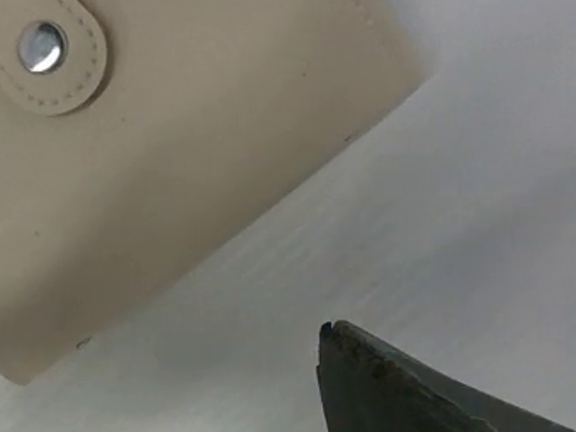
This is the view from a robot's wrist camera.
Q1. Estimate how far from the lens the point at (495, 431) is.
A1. 0.096 metres

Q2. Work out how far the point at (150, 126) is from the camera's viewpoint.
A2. 0.147 metres

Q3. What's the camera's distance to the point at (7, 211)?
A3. 0.144 metres

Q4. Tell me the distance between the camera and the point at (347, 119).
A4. 0.159 metres

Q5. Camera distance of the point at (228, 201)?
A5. 0.154 metres

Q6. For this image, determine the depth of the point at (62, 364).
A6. 0.164 metres

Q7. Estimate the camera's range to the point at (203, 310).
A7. 0.164 metres

